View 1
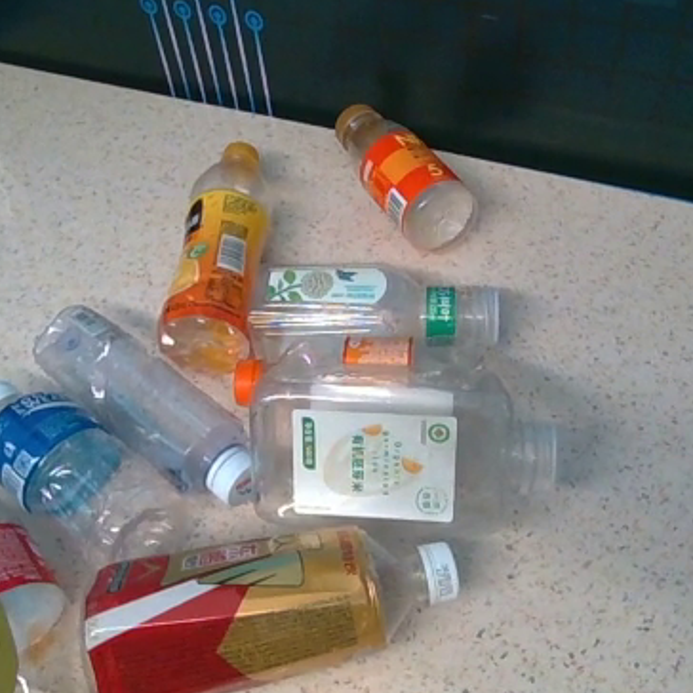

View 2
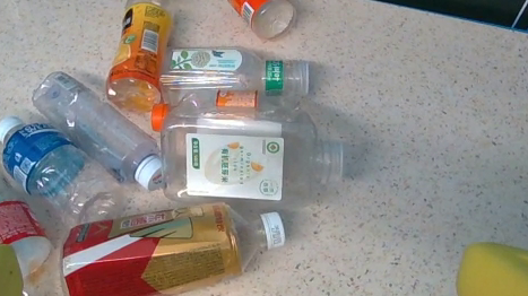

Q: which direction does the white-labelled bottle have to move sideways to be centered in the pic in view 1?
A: Right.
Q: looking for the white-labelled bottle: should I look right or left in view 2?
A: Left.
